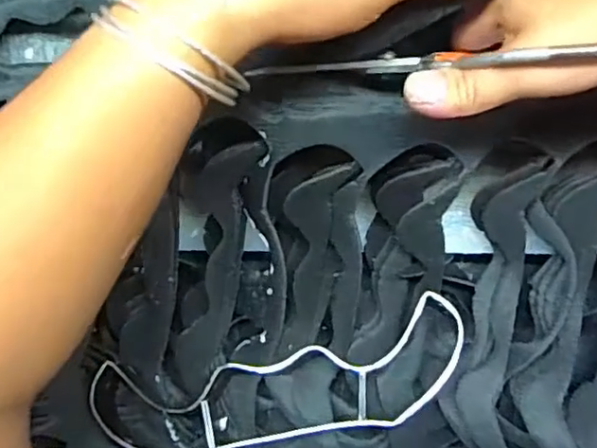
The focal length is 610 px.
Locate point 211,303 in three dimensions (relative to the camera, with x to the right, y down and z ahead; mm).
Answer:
(-57, 52, 392)

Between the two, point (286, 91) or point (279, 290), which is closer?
point (286, 91)

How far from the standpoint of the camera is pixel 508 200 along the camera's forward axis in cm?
36.5

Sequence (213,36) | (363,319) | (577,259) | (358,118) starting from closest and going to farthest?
(213,36) < (358,118) < (577,259) < (363,319)

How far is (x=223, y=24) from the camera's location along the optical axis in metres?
0.222

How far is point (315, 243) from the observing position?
14.81 inches

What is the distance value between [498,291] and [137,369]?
0.244 m

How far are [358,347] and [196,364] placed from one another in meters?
0.107

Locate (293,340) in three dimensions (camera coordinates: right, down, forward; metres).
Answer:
(-0.003, 0.077, 0.399)

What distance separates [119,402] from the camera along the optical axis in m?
0.422

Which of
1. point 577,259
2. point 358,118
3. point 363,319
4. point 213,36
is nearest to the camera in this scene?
point 213,36

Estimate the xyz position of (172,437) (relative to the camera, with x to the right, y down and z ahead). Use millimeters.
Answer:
(-82, 139, 392)

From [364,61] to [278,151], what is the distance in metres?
0.064

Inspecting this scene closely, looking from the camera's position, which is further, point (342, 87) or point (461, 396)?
point (461, 396)

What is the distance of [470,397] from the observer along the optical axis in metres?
0.364

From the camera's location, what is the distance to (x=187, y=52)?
21.8cm

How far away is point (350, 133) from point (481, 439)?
0.196 meters

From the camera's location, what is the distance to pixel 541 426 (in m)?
0.346

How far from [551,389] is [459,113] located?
0.182 meters

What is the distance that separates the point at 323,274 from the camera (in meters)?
0.391

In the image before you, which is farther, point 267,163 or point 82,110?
point 267,163

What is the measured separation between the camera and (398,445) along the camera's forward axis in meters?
0.365

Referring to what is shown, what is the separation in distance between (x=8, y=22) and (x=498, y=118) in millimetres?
319
